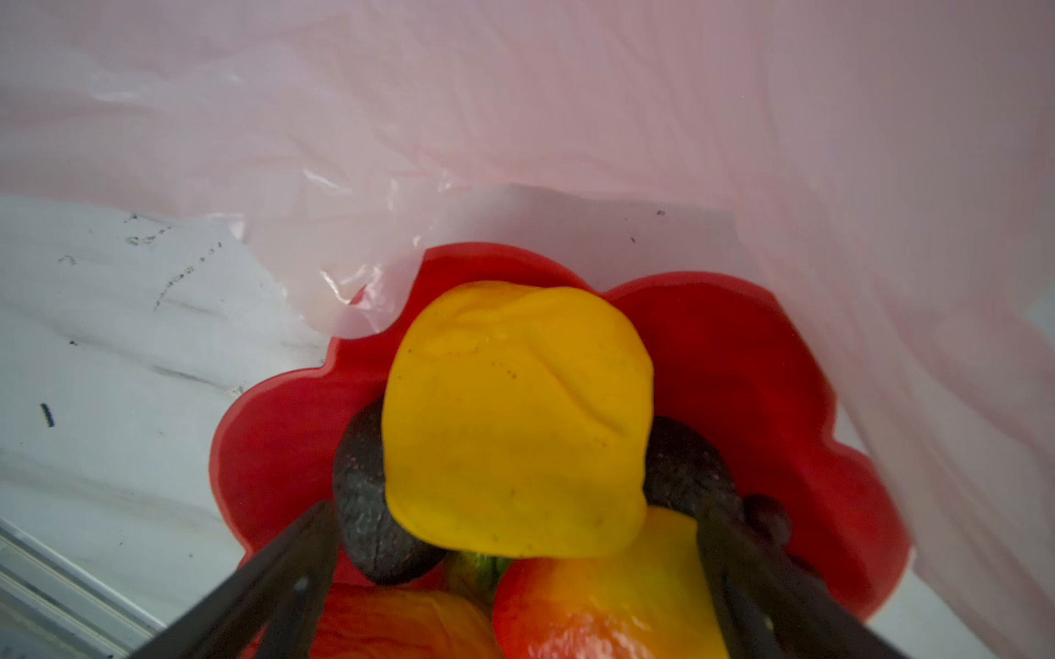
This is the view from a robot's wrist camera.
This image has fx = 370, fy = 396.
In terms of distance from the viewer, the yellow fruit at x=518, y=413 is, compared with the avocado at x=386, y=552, closer.
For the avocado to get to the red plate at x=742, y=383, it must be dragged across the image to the right.
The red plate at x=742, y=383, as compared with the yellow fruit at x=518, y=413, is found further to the right in the image.
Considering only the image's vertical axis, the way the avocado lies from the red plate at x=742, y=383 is down.
